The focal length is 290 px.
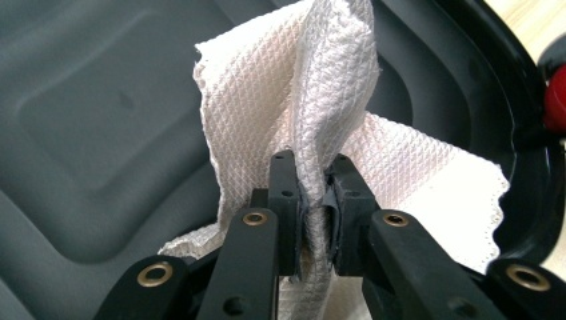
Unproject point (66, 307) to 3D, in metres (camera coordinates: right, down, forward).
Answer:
(-0.124, 0.084, 0.164)

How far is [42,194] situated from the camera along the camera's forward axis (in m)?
0.174

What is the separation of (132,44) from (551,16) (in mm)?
373

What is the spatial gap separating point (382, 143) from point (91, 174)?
0.173 metres

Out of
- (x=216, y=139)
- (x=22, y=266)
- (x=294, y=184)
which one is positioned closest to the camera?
(x=294, y=184)

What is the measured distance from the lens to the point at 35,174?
0.176 metres

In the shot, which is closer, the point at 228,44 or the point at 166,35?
the point at 228,44

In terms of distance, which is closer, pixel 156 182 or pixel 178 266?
pixel 178 266

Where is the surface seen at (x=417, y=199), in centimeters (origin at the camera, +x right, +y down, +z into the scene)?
(7.3, 2.1, 15.7)

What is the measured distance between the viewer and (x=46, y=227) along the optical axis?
0.171 meters

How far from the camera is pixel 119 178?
180mm

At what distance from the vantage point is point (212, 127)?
0.107m

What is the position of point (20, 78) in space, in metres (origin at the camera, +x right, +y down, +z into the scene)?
(-0.168, -0.053, 0.185)

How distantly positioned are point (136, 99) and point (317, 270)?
0.164 m

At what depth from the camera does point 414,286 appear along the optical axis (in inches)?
2.05

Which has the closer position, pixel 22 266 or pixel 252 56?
pixel 252 56

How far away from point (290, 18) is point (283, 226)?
0.228 feet

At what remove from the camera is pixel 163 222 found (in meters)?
0.180

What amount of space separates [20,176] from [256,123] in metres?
0.161

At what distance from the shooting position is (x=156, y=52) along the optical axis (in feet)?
0.648

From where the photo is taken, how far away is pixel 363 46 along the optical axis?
0.268ft

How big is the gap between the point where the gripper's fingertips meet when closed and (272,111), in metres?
0.032

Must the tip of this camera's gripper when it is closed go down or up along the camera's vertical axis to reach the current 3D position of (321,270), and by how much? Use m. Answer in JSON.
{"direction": "down", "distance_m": 0.027}

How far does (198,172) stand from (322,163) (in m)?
0.115

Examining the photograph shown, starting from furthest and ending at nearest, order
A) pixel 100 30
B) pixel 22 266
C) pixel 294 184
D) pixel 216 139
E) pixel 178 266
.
pixel 100 30 > pixel 22 266 > pixel 216 139 > pixel 294 184 > pixel 178 266

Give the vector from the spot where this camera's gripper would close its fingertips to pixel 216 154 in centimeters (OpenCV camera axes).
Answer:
(-3.5, -1.0, 0.0)

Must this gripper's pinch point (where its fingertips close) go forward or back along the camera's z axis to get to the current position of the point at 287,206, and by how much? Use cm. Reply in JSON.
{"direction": "back", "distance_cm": 3.5}
